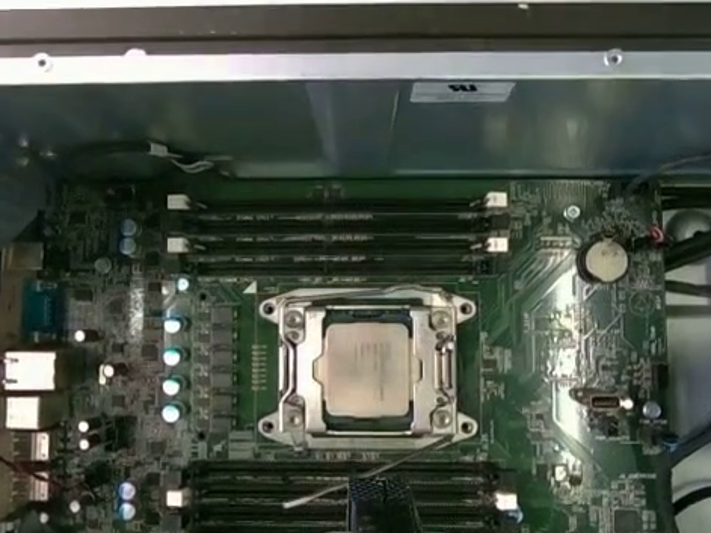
### Measuring each object's horizontal distance from the right edge of the image, which is closer, the round coin battery at x=604, y=260 or the thin locking lever?
the round coin battery

### Suppose the robot is aiming for the thin locking lever but is positioned above the round coin battery at x=604, y=260 by mistake. To fix this, should it move left or right?
left

